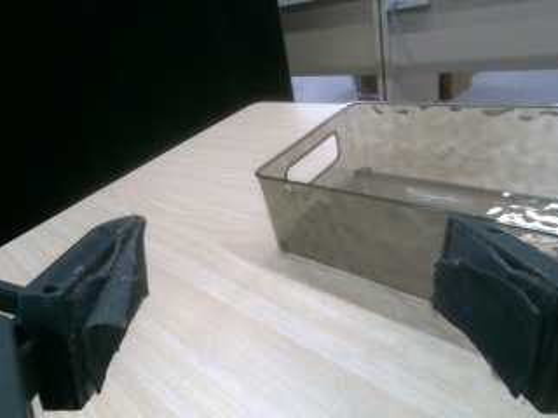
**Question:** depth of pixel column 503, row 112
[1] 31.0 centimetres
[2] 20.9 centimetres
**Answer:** [1]

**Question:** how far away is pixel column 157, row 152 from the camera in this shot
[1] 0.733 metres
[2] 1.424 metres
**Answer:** [2]

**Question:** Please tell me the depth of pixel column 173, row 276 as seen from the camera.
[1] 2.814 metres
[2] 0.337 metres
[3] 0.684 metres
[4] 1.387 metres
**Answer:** [2]

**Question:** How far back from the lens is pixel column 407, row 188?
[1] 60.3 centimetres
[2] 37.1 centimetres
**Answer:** [2]

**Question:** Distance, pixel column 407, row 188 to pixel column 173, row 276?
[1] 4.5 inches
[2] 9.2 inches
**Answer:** [2]

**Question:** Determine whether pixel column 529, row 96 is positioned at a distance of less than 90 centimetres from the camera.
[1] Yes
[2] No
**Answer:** [2]

